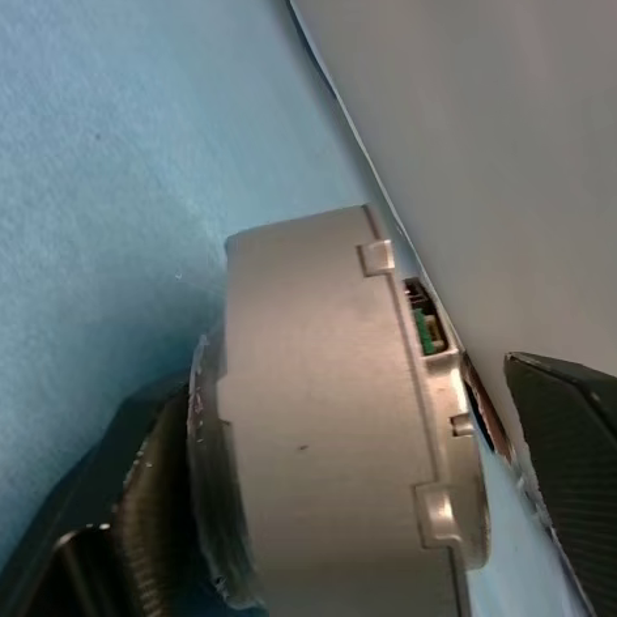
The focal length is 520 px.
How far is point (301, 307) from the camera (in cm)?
8.3
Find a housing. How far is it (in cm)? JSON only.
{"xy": [331, 422], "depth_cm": 7.4}
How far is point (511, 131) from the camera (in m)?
0.477
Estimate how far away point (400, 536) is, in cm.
7.1
